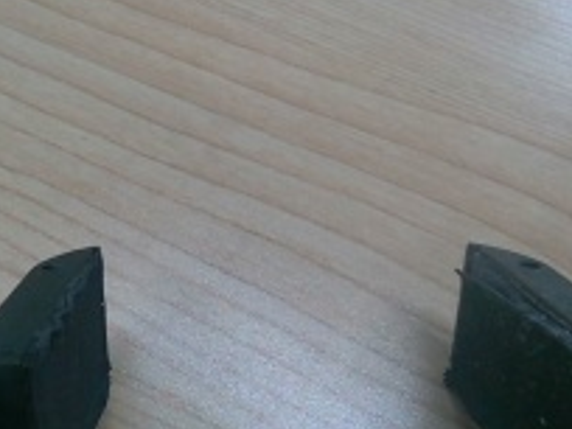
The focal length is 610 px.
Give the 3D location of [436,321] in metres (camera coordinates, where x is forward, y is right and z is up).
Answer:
(0.115, 0.027, -0.020)

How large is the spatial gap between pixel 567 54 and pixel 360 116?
5.6 centimetres

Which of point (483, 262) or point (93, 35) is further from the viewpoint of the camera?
point (93, 35)

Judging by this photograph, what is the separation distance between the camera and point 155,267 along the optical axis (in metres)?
0.116

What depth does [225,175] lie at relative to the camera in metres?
0.129

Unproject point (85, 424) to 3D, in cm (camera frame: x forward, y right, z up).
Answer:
(7.8, -2.7, -2.8)

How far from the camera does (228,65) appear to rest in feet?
0.483

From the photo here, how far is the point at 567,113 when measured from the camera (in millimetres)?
145

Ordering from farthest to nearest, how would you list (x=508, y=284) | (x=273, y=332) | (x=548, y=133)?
(x=548, y=133)
(x=273, y=332)
(x=508, y=284)

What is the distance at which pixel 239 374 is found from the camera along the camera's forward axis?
0.106 metres

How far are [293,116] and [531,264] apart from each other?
0.068 metres

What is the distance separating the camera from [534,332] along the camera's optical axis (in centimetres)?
7.5

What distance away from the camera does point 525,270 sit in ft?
0.280

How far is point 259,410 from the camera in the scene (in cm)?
10.3

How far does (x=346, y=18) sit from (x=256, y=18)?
0.023 m

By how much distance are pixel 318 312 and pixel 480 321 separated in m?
0.035

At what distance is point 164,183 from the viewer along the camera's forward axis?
0.127 metres

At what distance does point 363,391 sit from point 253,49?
8.6cm

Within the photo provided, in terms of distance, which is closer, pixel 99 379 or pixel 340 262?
pixel 99 379

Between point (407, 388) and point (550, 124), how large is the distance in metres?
0.072

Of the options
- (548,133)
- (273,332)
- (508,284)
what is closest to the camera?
(508,284)

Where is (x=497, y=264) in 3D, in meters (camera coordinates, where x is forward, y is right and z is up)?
(0.087, 0.029, -0.007)

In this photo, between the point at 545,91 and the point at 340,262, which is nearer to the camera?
the point at 340,262
